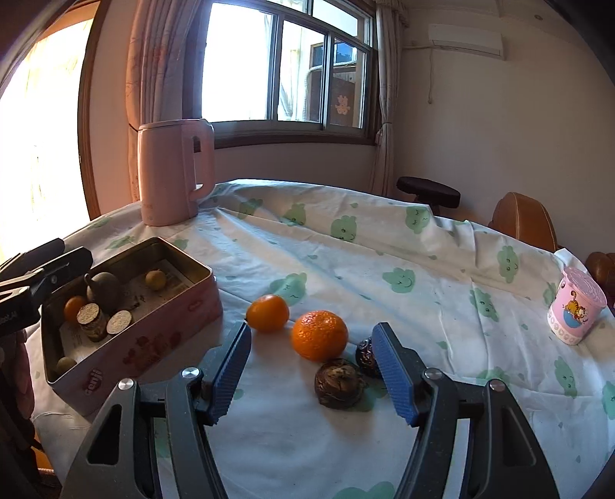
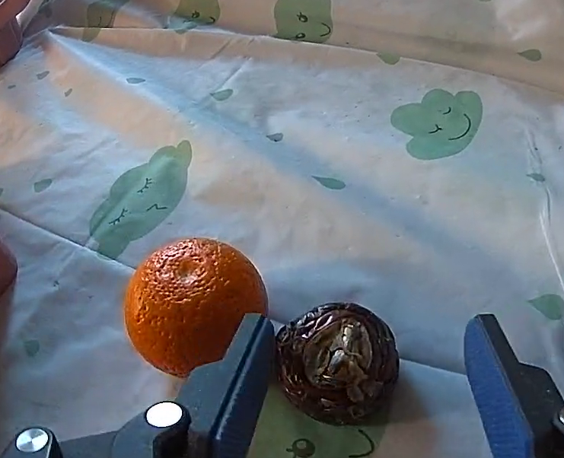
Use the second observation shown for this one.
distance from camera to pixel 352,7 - 0.274m
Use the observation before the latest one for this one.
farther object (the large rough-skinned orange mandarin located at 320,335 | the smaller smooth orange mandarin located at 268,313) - The smaller smooth orange mandarin
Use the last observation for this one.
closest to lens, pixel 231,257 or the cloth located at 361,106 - Pixel 231,257
